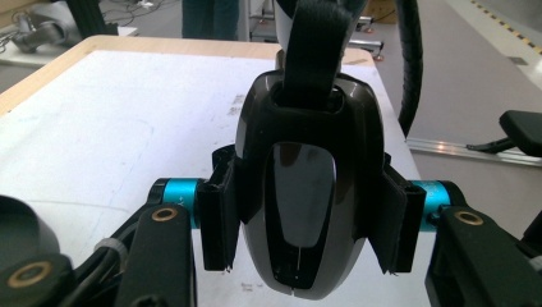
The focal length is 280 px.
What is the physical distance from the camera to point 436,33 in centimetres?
229.3

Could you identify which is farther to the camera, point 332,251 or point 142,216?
point 332,251

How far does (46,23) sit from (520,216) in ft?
8.557

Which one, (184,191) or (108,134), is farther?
(108,134)

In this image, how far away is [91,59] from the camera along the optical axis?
0.470 metres

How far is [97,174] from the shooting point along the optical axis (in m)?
0.284

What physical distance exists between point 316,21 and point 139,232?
0.062 metres

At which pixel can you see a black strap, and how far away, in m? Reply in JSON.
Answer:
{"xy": [316, 44], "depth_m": 0.065}

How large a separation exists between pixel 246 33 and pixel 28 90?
1653mm

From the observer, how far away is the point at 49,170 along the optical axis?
0.939 ft

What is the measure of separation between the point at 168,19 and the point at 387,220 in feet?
8.872

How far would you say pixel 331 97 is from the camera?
7.5 cm

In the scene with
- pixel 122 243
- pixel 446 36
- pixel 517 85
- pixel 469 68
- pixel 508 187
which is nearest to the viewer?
pixel 122 243

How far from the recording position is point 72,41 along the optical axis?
1829 millimetres

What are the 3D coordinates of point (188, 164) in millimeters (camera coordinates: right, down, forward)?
(-88, 11, 297)

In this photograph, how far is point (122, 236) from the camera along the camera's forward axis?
0.068 m

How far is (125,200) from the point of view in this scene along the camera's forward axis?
0.261 meters

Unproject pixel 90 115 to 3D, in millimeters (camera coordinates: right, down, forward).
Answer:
(-234, -49, 356)
